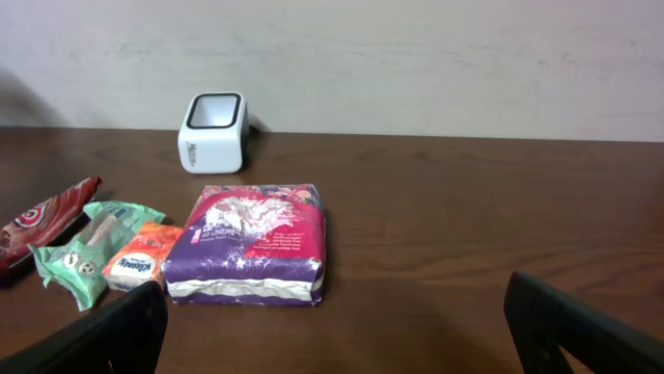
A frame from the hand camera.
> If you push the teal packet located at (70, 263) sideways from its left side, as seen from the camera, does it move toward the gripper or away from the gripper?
toward the gripper
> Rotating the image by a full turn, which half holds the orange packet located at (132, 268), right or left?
left
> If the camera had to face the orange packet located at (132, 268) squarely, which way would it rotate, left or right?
left
